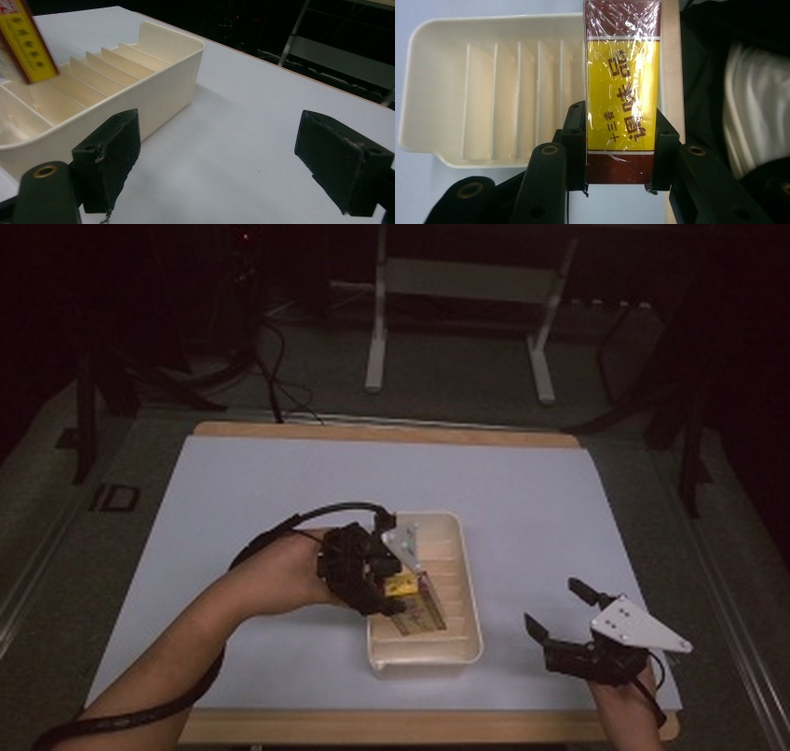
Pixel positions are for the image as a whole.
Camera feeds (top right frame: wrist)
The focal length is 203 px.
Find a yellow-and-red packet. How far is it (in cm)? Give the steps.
Position in the image: (622, 88)
Endpoints: (587, 92), (657, 92)
Size in pixels = 657 - 587 = 70 px
True size ~ 2.6 cm
Depth = focal length * true size / size in pixels = 203 * 2.6 / 70 = 7.5 cm
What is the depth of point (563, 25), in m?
0.200
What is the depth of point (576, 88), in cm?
26.2
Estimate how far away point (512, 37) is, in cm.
21.3
